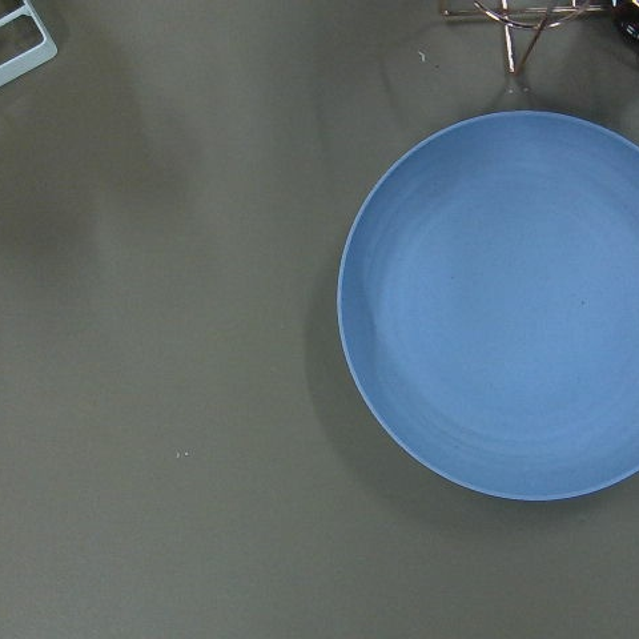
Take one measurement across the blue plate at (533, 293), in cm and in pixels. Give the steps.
Real size ~ 22.7 cm
Opposite edges: (531, 112), (531, 499)
Size in pixels = 499 - 112 = 387 px
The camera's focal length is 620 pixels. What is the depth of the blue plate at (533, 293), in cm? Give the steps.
Distance from the camera = focal length * real size / size in pixels = 620 * 22.7 / 387 = 36.4 cm
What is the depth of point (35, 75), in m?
0.377
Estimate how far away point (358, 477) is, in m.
0.366
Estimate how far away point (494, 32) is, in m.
0.398
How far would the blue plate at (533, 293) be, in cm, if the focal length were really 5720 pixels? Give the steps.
Distance from the camera = focal length * real size / size in pixels = 5720 * 22.7 / 387 = 335.5 cm
